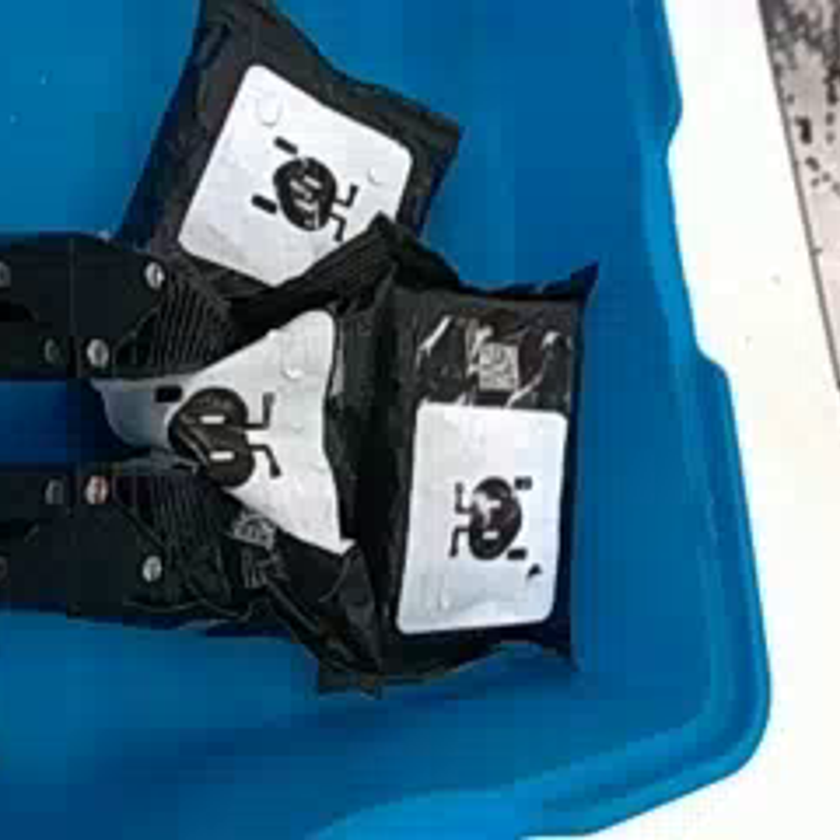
- From which side should air be blown at the black packet at [257, 194] to move it toward the photo's middle, left or right?
- left
- Placing a thin print of this photo face up on a lightbox and looking down, which side would the black packet at [257, 194] appear on: right or left?
- left
